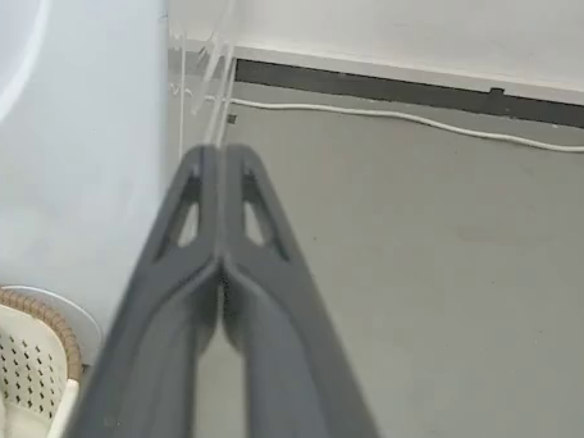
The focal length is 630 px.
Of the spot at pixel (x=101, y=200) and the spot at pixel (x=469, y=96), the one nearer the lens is the spot at pixel (x=101, y=200).
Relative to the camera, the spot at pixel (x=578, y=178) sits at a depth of 93 cm.
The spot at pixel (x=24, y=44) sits 36 cm from the camera.
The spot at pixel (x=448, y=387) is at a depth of 69 cm.
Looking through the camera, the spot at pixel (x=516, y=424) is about 67 cm away.
